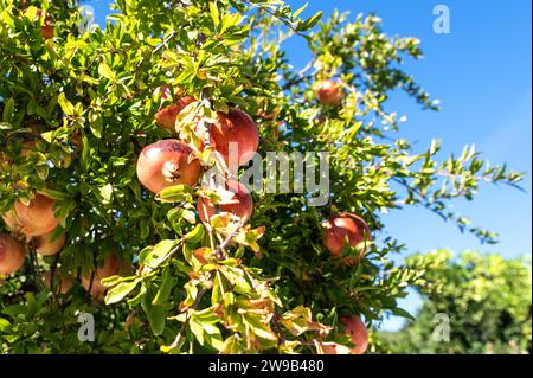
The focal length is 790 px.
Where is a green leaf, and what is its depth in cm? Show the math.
Position in the image: (156, 254)
Endpoints: (140, 263), (179, 241)
Span in pixels = sqrt((179 - 140)^2 + (263 - 241)^2) = 45 px
Physical span: about 5.7 cm
Distance = focal length * physical span / span in pixels = 790 * 5.7 / 45 = 100.1 cm
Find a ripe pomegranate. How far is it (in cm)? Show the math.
Position in the image: (167, 165)
Endpoints: (137, 168), (199, 162)
Span in pixels = sqrt((199 - 137)^2 + (168 - 162)^2) = 62 px
Physical span: about 8.6 cm
Distance = focal length * physical span / span in pixels = 790 * 8.6 / 62 = 109.6 cm
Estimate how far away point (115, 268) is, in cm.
140.6
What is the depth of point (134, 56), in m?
1.226
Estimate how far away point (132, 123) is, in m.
1.211
